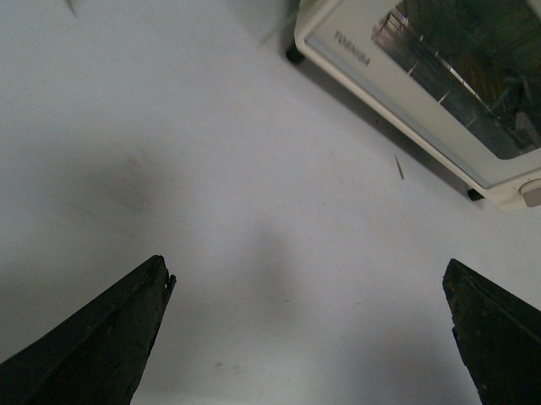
the desk seen at (212, 169) z-depth = 209 millimeters
point (90, 47) z-depth = 188 millimeters
point (465, 137) z-depth = 325 millimeters
point (505, 207) z-depth = 405 millimeters
